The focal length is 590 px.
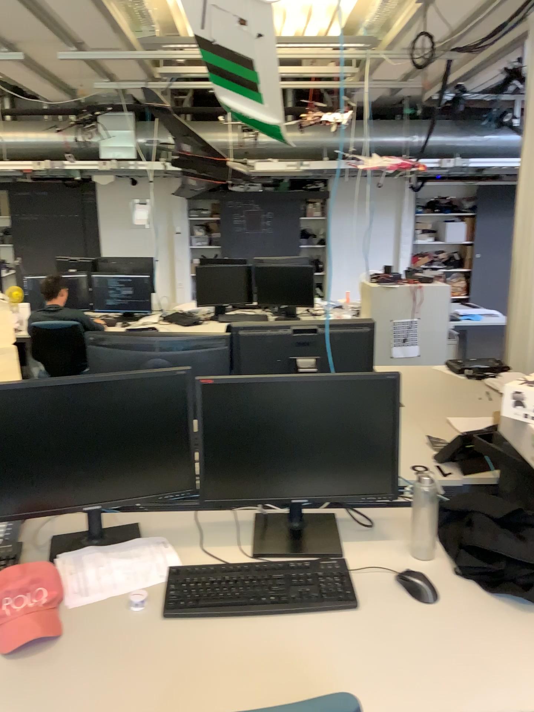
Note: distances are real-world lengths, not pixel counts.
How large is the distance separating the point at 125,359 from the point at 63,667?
1.23 meters

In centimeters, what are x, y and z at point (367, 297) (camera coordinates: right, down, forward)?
(79, -39, 461)

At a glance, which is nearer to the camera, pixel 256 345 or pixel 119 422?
pixel 119 422

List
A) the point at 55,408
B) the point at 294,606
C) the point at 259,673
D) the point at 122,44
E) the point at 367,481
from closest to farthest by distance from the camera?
the point at 259,673 < the point at 294,606 < the point at 55,408 < the point at 367,481 < the point at 122,44

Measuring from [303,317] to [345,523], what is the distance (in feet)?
2.85

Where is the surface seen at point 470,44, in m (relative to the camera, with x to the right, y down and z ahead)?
(1.42, -2.11, 4.12)

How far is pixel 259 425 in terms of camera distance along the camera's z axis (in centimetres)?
160

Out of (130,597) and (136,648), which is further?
(130,597)

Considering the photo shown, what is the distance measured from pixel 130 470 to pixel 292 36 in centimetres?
363

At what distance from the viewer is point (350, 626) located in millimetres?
1313

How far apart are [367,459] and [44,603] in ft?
2.86

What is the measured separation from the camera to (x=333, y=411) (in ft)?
5.29

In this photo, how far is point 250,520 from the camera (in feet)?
5.78

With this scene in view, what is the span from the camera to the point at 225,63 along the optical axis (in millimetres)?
1910

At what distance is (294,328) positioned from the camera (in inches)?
87.8

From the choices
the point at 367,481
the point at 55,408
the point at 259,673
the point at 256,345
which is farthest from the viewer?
the point at 256,345

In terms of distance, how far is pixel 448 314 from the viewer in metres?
4.67

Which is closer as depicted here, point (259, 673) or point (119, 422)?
point (259, 673)

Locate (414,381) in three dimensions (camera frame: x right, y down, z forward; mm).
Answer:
(807, 179, 3217)

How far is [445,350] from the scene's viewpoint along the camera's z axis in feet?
15.1

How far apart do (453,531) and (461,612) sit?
24 cm

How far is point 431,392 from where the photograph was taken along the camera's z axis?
3.01 m

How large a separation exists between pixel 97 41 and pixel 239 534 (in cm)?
373
